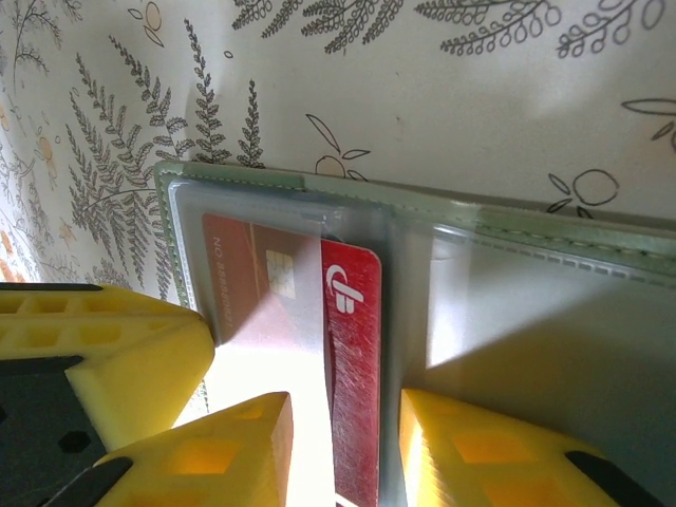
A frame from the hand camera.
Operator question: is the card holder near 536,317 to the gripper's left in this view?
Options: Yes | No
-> No
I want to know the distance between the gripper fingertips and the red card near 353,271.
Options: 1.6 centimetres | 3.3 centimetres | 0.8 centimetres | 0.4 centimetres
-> 3.3 centimetres
